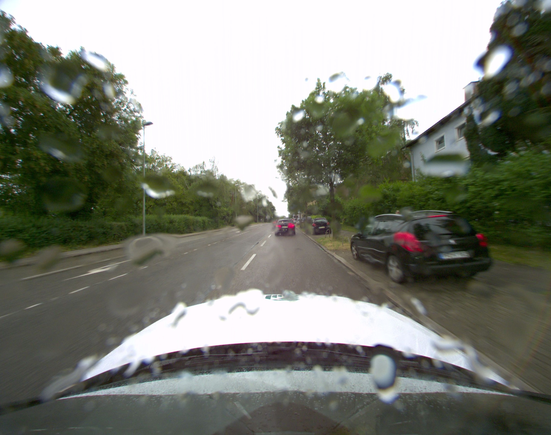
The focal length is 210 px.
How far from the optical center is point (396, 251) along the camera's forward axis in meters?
4.19

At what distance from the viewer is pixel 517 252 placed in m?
6.01

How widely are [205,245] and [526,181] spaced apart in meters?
13.6

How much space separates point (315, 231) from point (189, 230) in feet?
62.2

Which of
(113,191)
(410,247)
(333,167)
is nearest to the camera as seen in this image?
(410,247)

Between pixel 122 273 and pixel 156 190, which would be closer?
pixel 122 273

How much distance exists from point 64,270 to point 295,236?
13288 millimetres

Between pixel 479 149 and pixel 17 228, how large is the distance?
2186 centimetres

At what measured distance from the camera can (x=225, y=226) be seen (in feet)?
149

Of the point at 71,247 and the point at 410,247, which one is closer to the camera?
the point at 410,247

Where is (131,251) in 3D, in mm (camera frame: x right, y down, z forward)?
(-8718, 2059, 12193)

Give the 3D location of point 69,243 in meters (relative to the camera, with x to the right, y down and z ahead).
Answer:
(-13.28, 1.70, 13.06)

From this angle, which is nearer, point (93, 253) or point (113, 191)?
point (93, 253)

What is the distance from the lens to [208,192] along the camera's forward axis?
38282mm

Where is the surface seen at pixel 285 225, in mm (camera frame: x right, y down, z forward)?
(541, 804, 17846)

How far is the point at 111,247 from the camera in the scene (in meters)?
14.6

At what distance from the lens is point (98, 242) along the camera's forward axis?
14811mm

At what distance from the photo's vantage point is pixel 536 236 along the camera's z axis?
5.45m

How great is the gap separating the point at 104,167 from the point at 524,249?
2009 centimetres

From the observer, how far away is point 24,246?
1076 centimetres

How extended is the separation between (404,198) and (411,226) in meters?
7.93

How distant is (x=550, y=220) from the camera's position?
5611 millimetres

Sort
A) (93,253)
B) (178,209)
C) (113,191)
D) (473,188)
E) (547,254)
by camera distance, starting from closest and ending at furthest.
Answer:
(547,254) < (473,188) < (93,253) < (113,191) < (178,209)
